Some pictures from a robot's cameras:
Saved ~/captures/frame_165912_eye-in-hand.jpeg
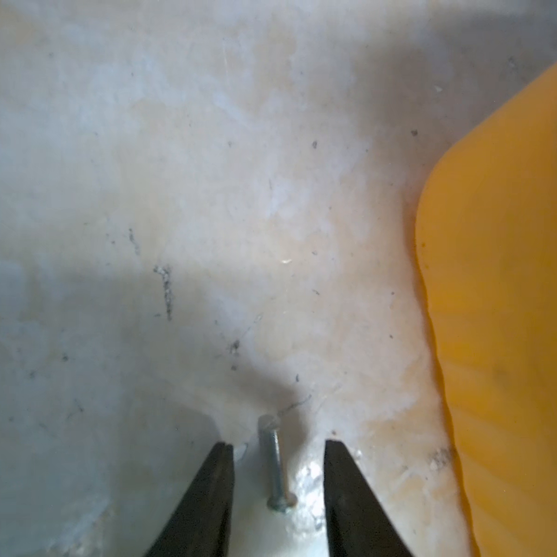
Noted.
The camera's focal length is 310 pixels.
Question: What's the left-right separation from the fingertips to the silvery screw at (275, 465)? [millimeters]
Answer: left: 4

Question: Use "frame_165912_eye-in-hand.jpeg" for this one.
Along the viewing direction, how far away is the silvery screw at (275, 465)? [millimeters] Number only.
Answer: 100

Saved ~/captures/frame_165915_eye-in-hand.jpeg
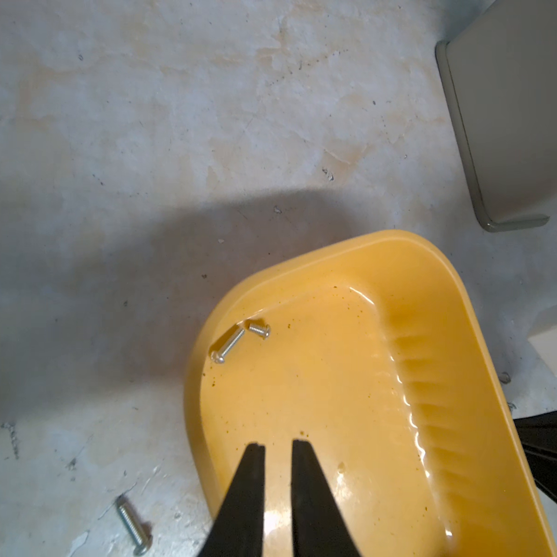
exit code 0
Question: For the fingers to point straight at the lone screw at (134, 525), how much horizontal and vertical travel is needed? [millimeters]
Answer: left: 74 / down: 79

